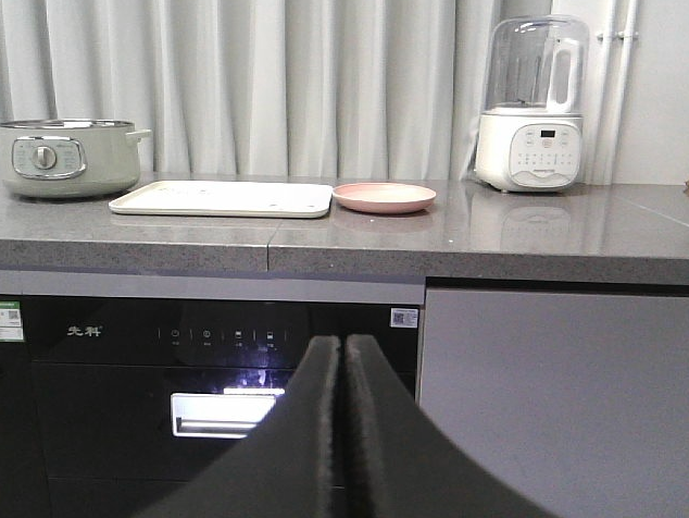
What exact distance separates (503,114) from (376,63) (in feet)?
1.092

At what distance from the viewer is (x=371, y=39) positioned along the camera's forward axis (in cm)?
128.1

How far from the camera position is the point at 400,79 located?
1320 millimetres

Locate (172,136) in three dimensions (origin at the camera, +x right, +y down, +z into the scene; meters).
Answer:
(-0.435, -0.309, 1.357)

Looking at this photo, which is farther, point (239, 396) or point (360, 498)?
point (239, 396)

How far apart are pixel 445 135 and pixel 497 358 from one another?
2.252ft

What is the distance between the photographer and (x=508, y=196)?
116.8cm

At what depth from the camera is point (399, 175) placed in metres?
1.381

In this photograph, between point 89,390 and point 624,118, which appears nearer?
point 89,390

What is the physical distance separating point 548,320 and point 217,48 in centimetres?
96.7

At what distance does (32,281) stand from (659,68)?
1.382 meters

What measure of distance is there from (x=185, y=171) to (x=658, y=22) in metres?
1.192

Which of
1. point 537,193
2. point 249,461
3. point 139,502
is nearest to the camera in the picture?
point 249,461

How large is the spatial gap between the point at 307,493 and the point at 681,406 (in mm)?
971

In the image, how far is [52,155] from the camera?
94.9 cm

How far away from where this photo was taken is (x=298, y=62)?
4.308ft

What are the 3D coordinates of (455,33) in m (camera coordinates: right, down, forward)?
(0.267, -0.542, 1.285)

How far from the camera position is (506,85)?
1.223 metres

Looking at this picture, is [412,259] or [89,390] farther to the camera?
[89,390]

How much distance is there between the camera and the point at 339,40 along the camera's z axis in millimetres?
1286

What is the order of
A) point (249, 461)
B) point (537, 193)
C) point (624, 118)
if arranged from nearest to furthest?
point (249, 461) < point (537, 193) < point (624, 118)

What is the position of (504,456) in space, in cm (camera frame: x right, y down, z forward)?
(25.6, 31.6, 88.1)

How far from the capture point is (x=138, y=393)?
85.7 centimetres
